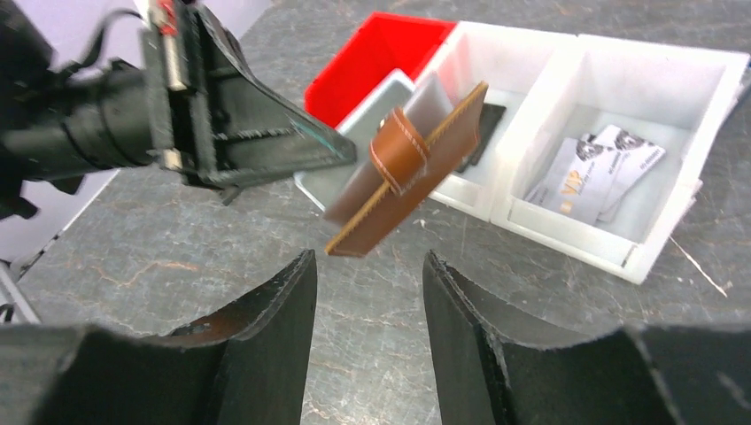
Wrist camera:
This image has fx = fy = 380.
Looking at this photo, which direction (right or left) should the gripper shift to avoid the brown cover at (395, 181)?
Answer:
left
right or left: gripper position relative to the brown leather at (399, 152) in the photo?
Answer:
left
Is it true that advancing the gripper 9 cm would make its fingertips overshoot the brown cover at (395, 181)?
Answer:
Yes
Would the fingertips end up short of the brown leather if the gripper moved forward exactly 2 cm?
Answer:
Yes
